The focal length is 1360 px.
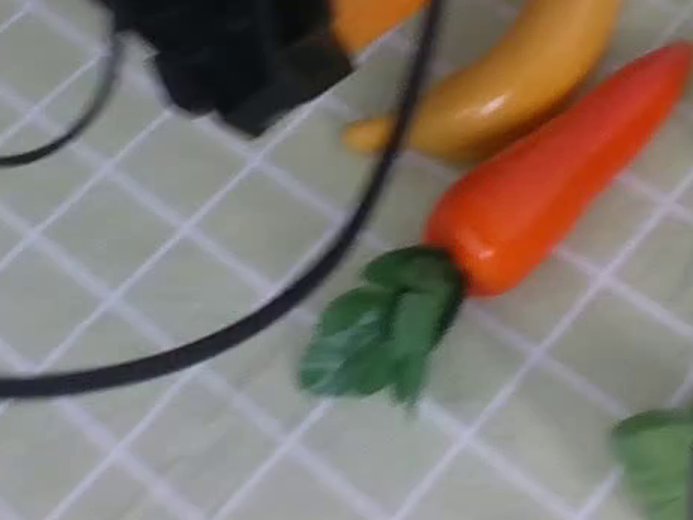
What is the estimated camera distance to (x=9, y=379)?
0.511 meters

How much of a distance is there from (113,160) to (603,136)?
0.200 m

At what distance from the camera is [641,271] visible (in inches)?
19.83

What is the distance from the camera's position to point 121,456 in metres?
0.490

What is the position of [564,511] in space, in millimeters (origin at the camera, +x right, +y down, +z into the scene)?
(73, 84, 460)

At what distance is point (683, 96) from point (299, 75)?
221 millimetres

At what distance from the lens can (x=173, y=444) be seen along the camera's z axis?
490mm

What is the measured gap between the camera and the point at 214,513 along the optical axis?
475 mm

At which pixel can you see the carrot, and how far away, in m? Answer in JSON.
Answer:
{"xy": [549, 185], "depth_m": 0.492}

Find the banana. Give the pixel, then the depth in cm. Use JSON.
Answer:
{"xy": [549, 15], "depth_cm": 53.1}

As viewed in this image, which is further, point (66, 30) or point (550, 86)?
point (66, 30)

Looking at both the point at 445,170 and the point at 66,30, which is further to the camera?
the point at 66,30

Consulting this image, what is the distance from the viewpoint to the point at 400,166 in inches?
21.33

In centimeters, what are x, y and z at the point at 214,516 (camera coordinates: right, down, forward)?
(-4.6, 8.8, 47.4)

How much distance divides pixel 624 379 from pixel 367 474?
97mm

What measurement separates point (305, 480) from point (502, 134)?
0.505 feet

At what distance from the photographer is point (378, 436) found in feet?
1.582

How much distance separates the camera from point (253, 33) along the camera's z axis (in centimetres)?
36.3
